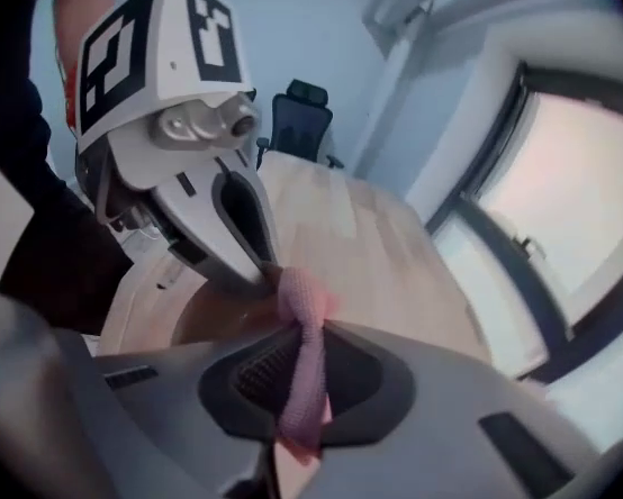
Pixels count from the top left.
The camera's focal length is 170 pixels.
A string stretched from the pink cloth at pixel (303,311) to point (245,100) would measure fourteen centimetres.
The pink cloth at pixel (303,311) is at a depth of eleven centimetres.
Measured from the camera, point (447,164) is sixty-seven centimetres away.
In the comparison between point (276,197) and point (245,100), the closer to the camera is point (245,100).
In camera coordinates, point (168,177) has a depth of six centimetres.
